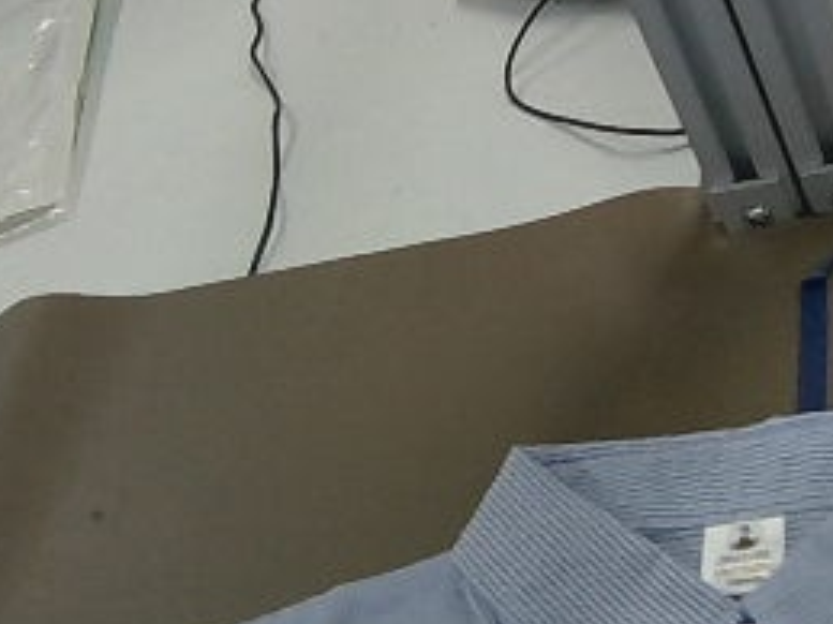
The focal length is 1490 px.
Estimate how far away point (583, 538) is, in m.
0.467
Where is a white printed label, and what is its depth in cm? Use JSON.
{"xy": [741, 551], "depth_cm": 44.9}
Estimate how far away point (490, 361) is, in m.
0.544
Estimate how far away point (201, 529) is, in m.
0.537
